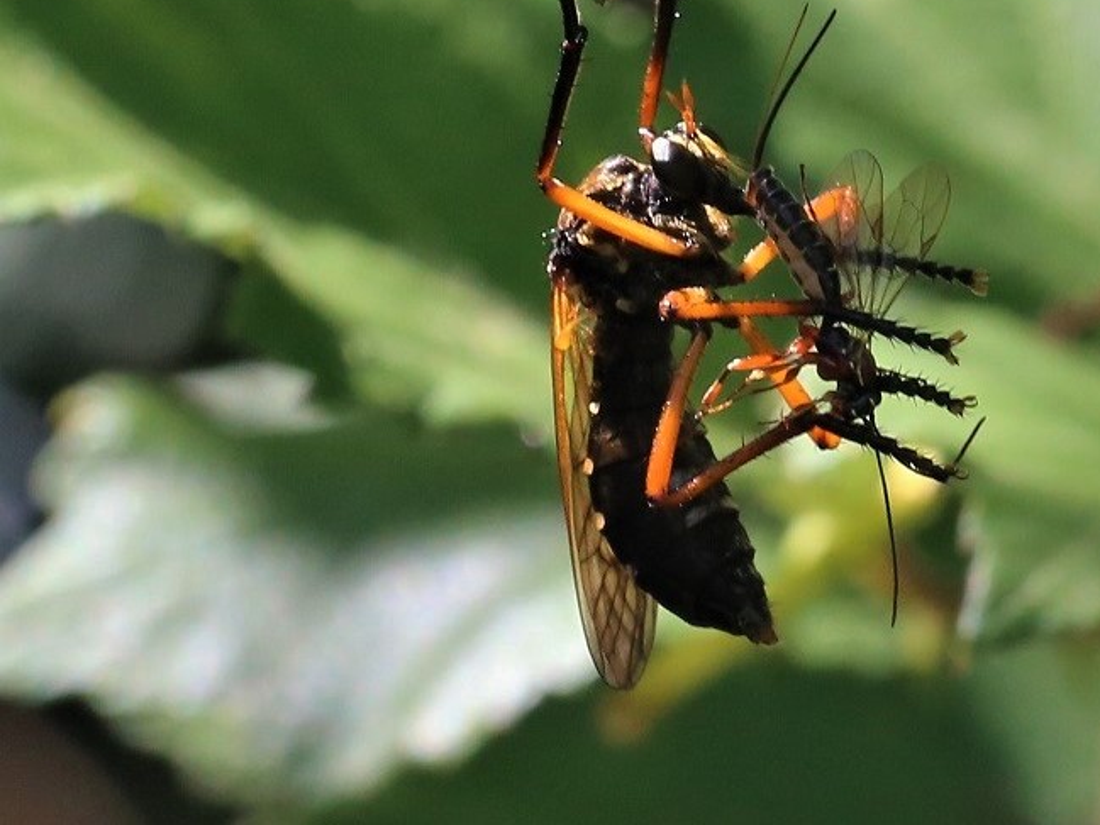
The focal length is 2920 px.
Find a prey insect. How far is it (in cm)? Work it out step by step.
Pixel: (848, 288)
Edges: (817, 31), (878, 465)
Apparent size = √((878 - 817)² + (465 - 31)²) = 438 px
True size ≈ 1.4 cm
Depth = focal length × true size / apparent size = 2920 × 1.4 / 438 = 9.3 cm
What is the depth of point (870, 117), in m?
0.136
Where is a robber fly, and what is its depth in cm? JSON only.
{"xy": [638, 366], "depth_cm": 10.7}
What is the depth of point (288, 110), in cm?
12.3
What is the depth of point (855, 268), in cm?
9.4
